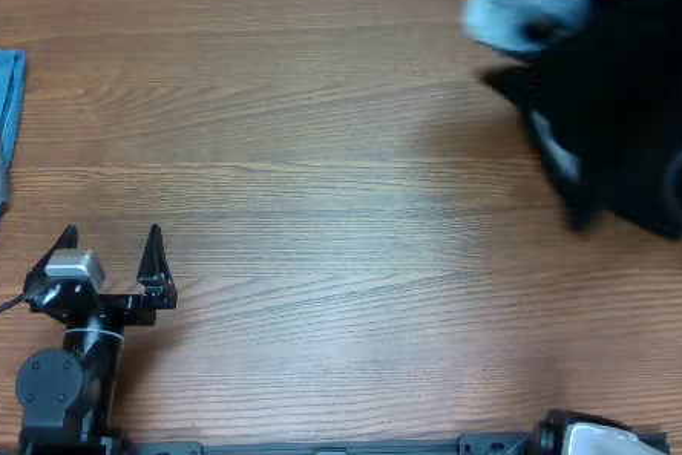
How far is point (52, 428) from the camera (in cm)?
57.3
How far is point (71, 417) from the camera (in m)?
0.595
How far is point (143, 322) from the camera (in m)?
0.724
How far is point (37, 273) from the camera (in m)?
0.711
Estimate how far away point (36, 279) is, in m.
0.707
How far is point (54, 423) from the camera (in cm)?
57.3
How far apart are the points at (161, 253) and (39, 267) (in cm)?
12.4
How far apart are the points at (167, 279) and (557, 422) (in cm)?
42.5
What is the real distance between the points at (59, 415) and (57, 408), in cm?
0.6
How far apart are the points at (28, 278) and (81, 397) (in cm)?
16.6
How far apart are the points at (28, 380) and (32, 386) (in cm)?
0.7
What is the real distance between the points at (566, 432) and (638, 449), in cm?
11.1
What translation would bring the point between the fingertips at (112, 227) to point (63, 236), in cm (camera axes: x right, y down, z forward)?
-5.0, 0.9, -1.0
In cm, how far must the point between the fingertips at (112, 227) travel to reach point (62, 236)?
5.3
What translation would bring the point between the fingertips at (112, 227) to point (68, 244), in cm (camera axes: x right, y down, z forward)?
-5.0, 1.9, 0.5
